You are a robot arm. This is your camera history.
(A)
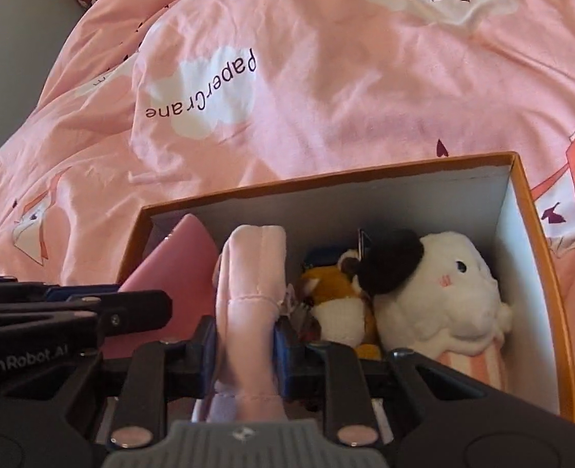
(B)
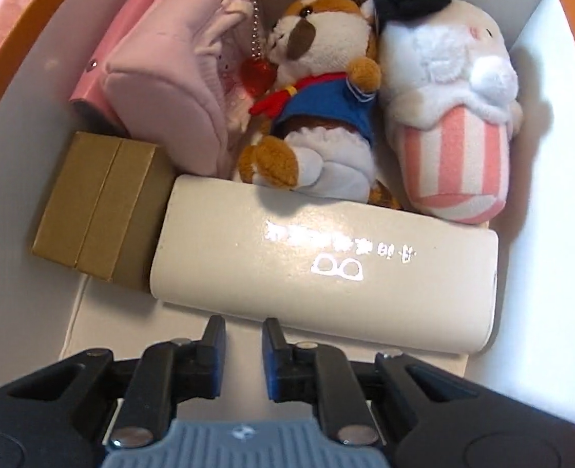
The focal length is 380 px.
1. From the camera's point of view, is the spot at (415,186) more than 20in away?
No
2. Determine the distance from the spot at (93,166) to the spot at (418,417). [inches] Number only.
6.8
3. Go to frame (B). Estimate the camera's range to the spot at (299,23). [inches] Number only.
7.1
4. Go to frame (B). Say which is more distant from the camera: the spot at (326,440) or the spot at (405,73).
spot at (405,73)
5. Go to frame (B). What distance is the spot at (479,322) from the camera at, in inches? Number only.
6.7
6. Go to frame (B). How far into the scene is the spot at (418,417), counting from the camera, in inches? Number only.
2.4
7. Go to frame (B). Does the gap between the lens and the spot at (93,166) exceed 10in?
No
